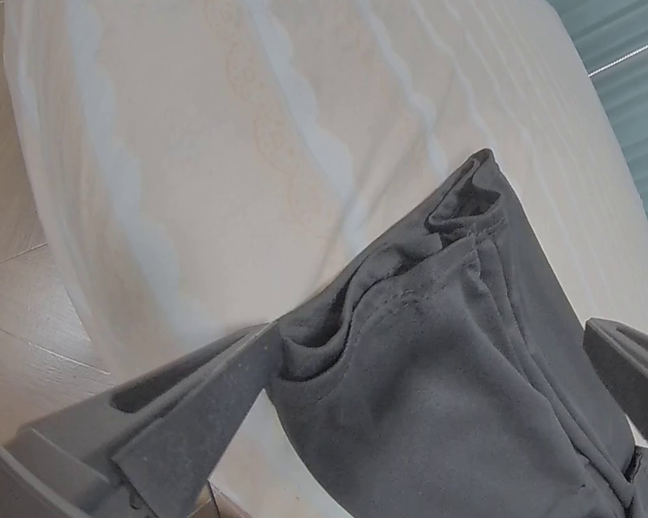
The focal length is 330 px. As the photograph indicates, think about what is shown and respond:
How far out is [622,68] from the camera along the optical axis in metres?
0.903

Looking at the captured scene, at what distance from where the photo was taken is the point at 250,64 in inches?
4.87

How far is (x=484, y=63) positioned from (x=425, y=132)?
0.162m

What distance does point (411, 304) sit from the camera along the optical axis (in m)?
0.137

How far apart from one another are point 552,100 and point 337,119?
440mm

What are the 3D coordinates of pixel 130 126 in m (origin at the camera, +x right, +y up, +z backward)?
(-0.065, 0.038, -0.101)

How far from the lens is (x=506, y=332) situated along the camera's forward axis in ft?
0.537

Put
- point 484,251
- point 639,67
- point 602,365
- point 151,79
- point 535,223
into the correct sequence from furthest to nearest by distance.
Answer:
point 639,67 → point 535,223 → point 484,251 → point 151,79 → point 602,365

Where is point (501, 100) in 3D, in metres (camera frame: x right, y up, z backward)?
(0.161, 0.145, -0.255)

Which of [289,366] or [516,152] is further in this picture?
[516,152]

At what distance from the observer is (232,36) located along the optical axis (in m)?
0.120

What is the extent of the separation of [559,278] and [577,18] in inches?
62.17

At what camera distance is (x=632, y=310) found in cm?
40.9

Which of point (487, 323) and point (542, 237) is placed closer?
point (487, 323)

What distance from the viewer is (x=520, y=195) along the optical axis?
0.765 feet

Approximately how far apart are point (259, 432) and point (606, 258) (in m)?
0.488

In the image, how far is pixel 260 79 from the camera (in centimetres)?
12.6

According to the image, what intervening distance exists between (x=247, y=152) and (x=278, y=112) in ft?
0.074

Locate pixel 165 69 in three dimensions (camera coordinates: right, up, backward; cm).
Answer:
(-6.2, 6.3, -10.8)

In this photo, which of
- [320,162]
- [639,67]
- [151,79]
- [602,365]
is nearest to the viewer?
[602,365]

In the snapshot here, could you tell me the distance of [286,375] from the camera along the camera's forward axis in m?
0.117

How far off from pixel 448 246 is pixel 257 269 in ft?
0.274

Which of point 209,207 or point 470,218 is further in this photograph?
point 470,218
